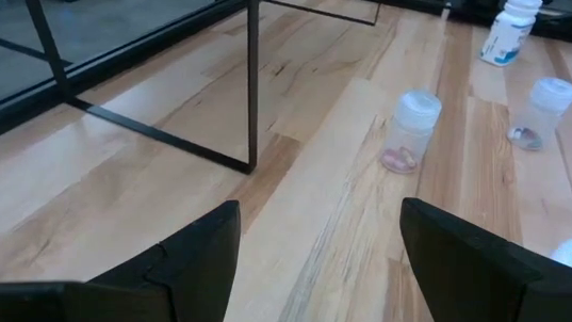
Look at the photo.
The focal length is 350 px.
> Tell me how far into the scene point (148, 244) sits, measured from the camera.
0.219 m
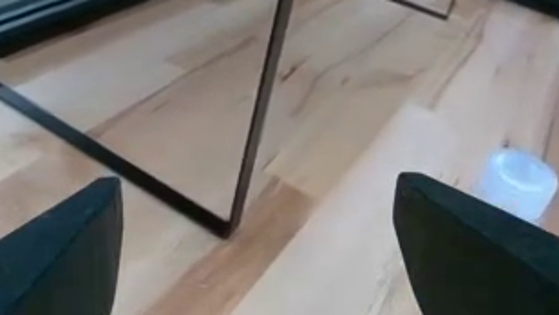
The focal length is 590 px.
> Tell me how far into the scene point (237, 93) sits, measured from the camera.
0.403 m
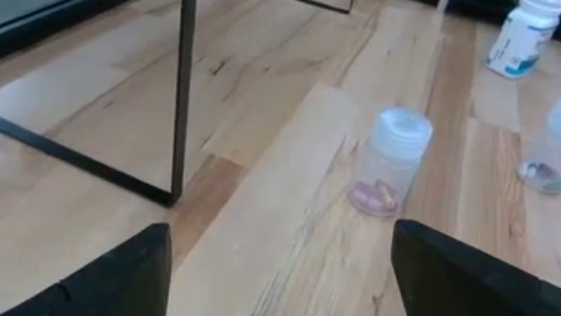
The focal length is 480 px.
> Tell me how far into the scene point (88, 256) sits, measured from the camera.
0.233 m
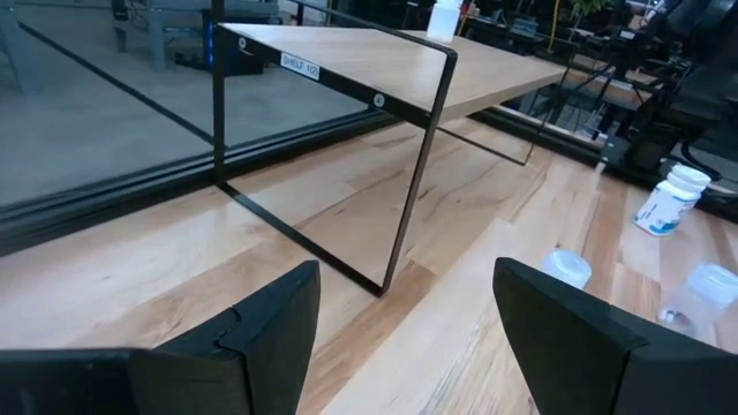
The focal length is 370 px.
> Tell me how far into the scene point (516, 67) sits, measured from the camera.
0.435 m
